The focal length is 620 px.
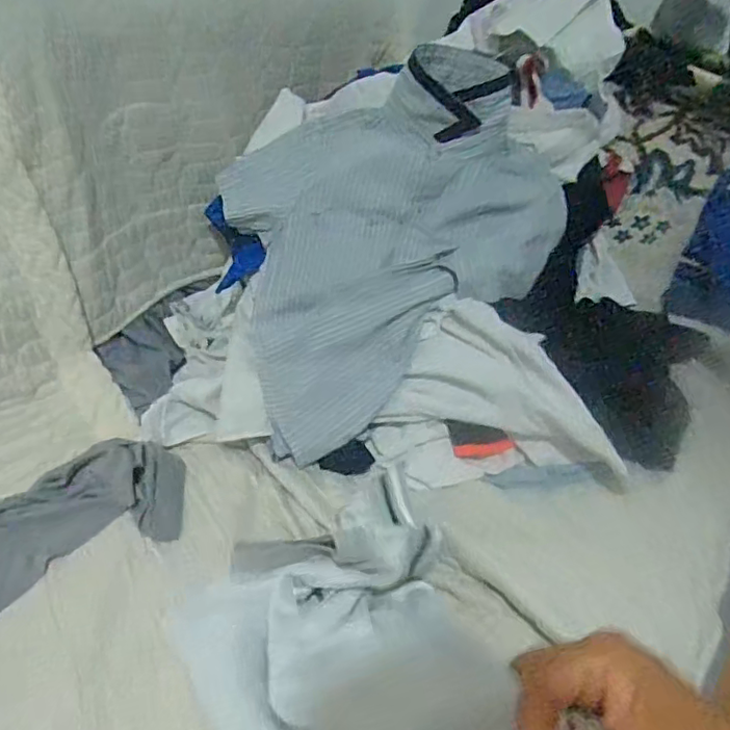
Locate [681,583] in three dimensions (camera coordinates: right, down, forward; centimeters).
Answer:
(29.6, 20.4, 57.5)

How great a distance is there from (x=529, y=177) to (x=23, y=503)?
2.058ft

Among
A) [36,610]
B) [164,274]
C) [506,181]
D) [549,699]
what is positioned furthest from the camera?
[164,274]

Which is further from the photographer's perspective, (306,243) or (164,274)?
(164,274)

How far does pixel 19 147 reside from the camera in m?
0.59

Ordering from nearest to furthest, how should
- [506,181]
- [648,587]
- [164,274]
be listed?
1. [648,587]
2. [506,181]
3. [164,274]

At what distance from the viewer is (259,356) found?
665 mm

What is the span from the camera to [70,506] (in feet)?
1.85

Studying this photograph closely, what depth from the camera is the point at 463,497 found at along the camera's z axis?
2.040 ft

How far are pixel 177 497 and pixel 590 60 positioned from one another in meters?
0.80

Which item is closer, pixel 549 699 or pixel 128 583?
pixel 549 699

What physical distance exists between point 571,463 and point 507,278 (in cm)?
22.0

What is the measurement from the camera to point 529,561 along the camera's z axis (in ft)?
1.86

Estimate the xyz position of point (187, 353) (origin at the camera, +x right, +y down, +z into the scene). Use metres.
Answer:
(-0.226, -0.015, 0.785)

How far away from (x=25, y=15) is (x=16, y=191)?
16.3cm

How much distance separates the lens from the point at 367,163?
699mm

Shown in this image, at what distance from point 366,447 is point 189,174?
0.41m

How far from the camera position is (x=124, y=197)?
0.70m

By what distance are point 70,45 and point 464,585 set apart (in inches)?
24.17

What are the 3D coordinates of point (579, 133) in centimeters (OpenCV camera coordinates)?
(24.7, -26.6, 70.9)

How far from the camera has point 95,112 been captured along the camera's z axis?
62.6cm

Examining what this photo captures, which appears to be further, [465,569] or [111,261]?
[111,261]

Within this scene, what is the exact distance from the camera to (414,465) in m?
0.68
